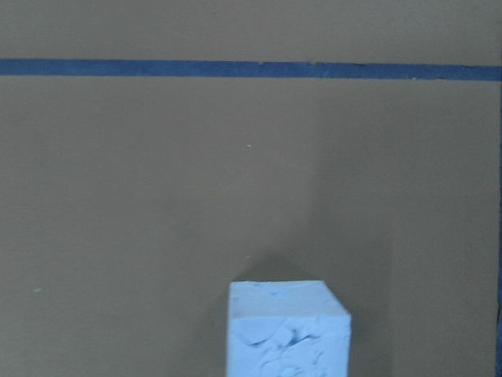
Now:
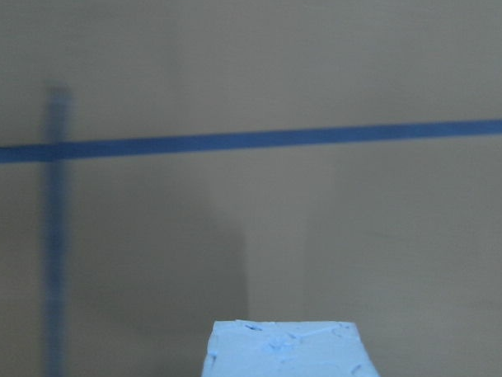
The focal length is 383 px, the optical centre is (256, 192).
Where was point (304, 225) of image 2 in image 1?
out of view
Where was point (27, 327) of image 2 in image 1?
[467, 221]
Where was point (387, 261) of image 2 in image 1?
out of view
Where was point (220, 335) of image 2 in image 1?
moved
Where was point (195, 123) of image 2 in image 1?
out of view
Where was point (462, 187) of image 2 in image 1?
out of view
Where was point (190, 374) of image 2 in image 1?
out of view
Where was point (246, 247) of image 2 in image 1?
out of view
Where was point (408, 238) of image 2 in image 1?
out of view
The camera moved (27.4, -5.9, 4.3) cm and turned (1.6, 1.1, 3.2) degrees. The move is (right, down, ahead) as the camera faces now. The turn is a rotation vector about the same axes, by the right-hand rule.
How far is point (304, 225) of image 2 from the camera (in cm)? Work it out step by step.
In image 1: out of view, so can't triangulate
Depth by eye ~ 23.8 cm
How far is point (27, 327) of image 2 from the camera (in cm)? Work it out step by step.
In image 1: (467, 221)
Lens distortion: small
Without the rotation = (467, 221) rotated by (-1.6, -1.1, -3.2) degrees = (460, 220)
Shift in x = 460 - 27 = 433 px
Pixels from centre = 460 - 256 = 204 px
Depth = (focal length * move right - pixels from centre * move ahead) / shift = (383 * 27.4 - 204 * 4.3) / 433 = (10494.2 - 877.2) / 433 = 9617 / 433 = 22.2 cm
